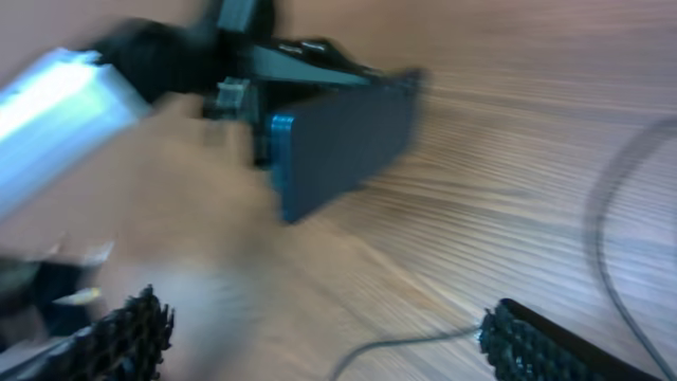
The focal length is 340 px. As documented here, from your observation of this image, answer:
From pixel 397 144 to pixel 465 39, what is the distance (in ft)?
0.714

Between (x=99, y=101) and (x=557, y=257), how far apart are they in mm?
386

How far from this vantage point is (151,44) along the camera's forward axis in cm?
25.0

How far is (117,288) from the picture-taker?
70.5 cm

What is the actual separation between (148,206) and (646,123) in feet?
2.663

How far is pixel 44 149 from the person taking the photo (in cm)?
24.0

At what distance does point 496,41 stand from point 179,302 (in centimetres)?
60.4

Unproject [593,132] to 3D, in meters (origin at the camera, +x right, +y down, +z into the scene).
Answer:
(0.234, -0.051, 0.308)

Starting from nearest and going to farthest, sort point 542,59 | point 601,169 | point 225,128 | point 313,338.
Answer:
point 601,169 → point 542,59 → point 313,338 → point 225,128

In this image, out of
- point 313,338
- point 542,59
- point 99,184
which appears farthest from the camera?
point 99,184

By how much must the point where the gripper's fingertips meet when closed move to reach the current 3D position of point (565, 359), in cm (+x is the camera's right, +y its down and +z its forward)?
(4.5, -0.1, -2.8)

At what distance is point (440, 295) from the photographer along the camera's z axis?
34.2 cm

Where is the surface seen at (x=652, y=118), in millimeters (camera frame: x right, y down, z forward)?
(267, -60, 287)

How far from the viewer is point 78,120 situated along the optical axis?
9.58 inches

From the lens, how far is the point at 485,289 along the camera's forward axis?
321 millimetres

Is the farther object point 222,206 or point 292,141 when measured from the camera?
point 222,206

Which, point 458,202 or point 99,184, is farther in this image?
point 99,184

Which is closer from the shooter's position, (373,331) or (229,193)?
(373,331)

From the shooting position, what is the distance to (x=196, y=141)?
705 millimetres

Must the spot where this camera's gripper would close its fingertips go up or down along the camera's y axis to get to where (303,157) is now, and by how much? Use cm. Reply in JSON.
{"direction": "up", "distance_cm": 5.4}

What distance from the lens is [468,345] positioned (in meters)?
0.315

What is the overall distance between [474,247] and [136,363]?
31.7cm

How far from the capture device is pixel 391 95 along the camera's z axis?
259 mm

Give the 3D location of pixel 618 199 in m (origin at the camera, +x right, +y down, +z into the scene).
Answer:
(0.236, 0.009, 0.284)

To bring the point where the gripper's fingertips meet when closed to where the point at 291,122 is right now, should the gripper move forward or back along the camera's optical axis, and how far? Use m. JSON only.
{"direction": "forward", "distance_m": 0.094}

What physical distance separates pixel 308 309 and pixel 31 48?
80.1cm

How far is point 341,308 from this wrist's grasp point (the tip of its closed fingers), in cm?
32.3
